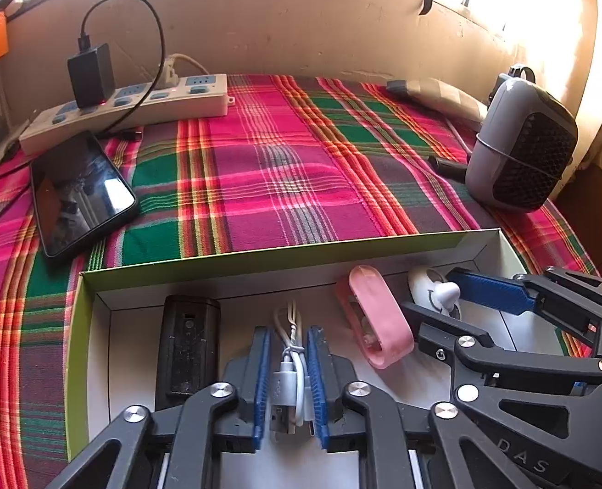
camera-to-spot at (177, 250) distance: 149 mm
more distant of the spot at (283, 93) / the white box located at (100, 318): the spot at (283, 93)
the spot at (367, 370)–the white box located at (100, 318) distance: 131 mm
line length the spot at (116, 104) to the spot at (520, 283): 359 mm
the spot at (520, 283) distance from lens: 116 mm
the spot at (116, 104) distance from viewpoint: 218 mm
measured depth of the spot at (218, 447): 59 mm
